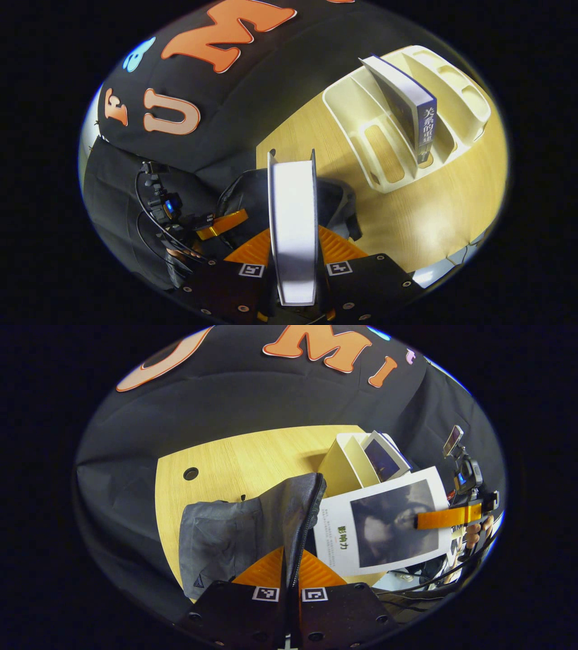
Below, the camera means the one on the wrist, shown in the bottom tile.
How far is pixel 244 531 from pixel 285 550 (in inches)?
9.56

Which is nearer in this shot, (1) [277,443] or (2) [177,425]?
(2) [177,425]

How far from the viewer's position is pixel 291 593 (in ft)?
0.228

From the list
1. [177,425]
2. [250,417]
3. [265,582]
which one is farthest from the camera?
[250,417]

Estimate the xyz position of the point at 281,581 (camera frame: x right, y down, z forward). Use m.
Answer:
(-0.005, 0.070, 0.080)

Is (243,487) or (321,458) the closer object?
(243,487)

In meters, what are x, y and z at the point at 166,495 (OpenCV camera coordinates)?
(-0.403, 0.018, 0.356)

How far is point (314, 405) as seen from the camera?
534mm

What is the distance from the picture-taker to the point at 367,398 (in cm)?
49.4

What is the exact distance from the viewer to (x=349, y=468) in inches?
14.07

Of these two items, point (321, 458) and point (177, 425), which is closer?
point (177, 425)

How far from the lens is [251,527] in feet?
1.110

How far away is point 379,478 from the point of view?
394mm

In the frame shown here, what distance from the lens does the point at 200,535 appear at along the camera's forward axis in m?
0.299

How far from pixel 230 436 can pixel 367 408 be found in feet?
2.390

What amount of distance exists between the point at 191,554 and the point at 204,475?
0.290 metres

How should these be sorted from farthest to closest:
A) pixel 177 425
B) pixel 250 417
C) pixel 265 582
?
pixel 250 417, pixel 177 425, pixel 265 582

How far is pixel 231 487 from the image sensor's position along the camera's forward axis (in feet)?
1.410

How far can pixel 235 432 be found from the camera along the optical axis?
52.1 cm

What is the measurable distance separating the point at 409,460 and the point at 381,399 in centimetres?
68.6

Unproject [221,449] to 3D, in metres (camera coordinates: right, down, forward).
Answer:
(-0.260, -0.179, 0.494)

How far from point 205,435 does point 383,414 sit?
955mm

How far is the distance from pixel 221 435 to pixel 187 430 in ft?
0.475
